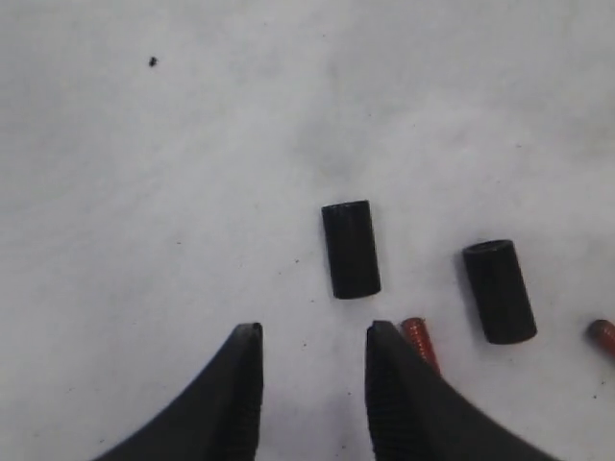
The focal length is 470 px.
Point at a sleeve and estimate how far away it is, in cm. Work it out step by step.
Location: (350, 249)
Edges: (344, 202), (358, 297)
Size in the image = √((358 − 344)² + (297 − 202)²) = 96 px
True size ≈ 3.6 cm
Depth = focal length × true size ÷ size in the image = 470 × 3.6 ÷ 96 = 17.6 cm
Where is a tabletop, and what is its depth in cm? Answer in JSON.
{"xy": [145, 192], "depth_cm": 18.6}
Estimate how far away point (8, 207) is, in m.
0.19
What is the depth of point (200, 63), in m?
0.18
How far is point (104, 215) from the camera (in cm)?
18.7
